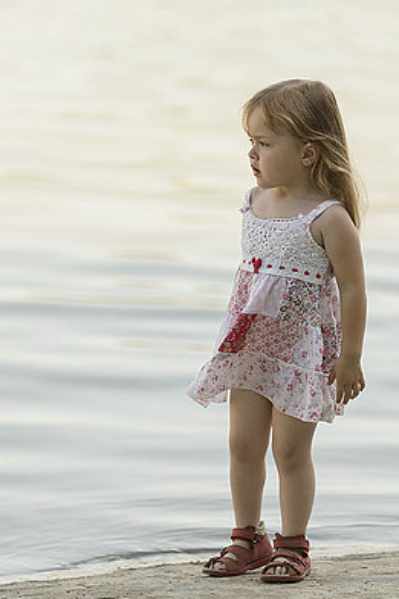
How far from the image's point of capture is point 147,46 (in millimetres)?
41806

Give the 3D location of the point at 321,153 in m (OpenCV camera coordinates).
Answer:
(0.37, -0.44, 9.69)

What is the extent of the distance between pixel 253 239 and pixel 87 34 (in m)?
34.2

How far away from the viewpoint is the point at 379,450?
14005 mm

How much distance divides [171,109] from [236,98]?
1.27 metres

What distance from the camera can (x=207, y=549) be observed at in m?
11.5

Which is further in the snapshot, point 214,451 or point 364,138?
point 364,138

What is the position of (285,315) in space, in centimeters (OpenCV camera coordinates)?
(26, 5, 963)

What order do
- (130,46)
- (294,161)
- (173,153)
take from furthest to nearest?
1. (130,46)
2. (173,153)
3. (294,161)

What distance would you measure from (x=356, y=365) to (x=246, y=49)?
105 ft

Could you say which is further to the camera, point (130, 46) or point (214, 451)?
point (130, 46)

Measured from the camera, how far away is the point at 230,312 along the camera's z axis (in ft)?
32.1

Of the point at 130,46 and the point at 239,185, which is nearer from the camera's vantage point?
the point at 239,185

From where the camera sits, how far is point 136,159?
28123mm

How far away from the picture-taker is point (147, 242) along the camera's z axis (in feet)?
71.4

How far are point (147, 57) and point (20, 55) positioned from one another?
1610mm

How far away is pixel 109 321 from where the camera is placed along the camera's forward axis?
17632 mm

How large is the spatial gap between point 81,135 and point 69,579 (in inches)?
814

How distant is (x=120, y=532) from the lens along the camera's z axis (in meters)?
11.9

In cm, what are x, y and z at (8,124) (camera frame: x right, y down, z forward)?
(-187, -172, 3145)

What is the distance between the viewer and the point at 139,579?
9.73 m

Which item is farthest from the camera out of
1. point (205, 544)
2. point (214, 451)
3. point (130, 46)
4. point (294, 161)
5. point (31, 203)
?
point (130, 46)

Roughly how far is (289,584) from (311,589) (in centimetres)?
19
